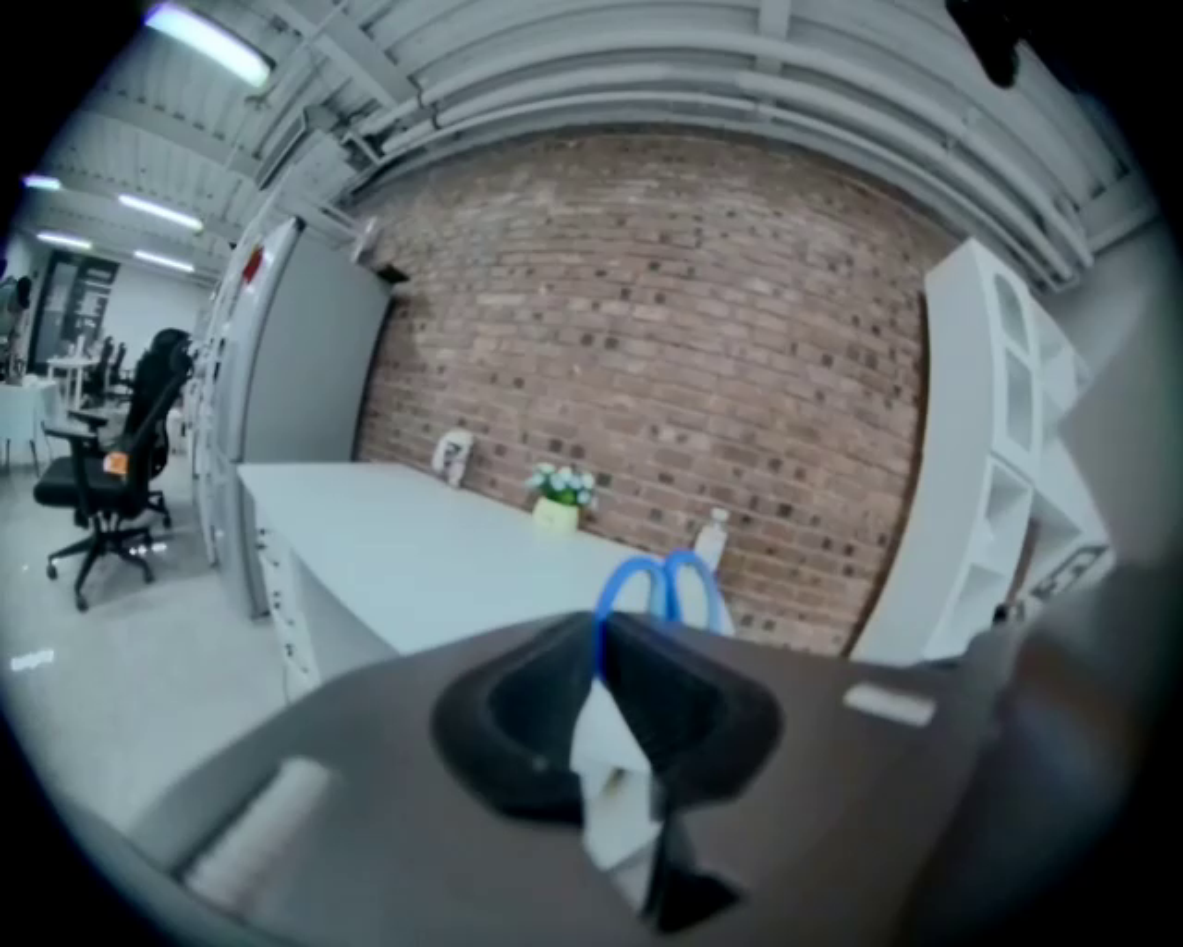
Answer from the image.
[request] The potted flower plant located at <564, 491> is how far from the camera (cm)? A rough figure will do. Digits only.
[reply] 73
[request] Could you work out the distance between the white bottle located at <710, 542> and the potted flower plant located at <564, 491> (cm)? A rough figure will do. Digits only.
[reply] 40
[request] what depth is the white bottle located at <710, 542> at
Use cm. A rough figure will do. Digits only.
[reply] 66
